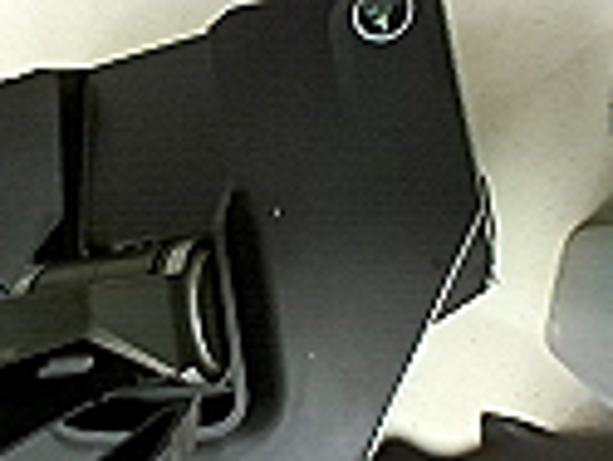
From the lens, the surface at <556, 277> is about 62 centimetres away.
Looking through the camera, the surface at <311, 115> is about 42 centimetres away.
The distance of the surface at <247, 331> from the surface at <340, 51> is about 28 centimetres.
